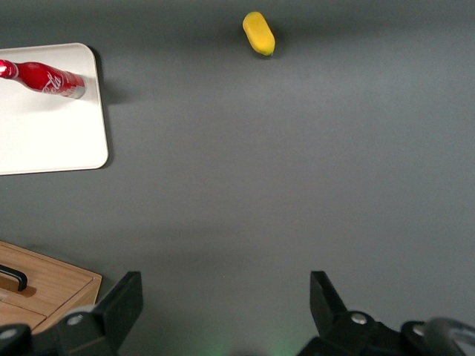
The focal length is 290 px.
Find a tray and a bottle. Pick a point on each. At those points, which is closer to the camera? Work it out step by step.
Tray: at (44, 141), depth ≈ 63.6 cm
Bottle: at (49, 80), depth ≈ 50.8 cm
Comparison: 50.8 < 63.6
Answer: bottle
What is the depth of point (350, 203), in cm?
64.3
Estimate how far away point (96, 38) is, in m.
0.601
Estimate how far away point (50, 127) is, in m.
0.631
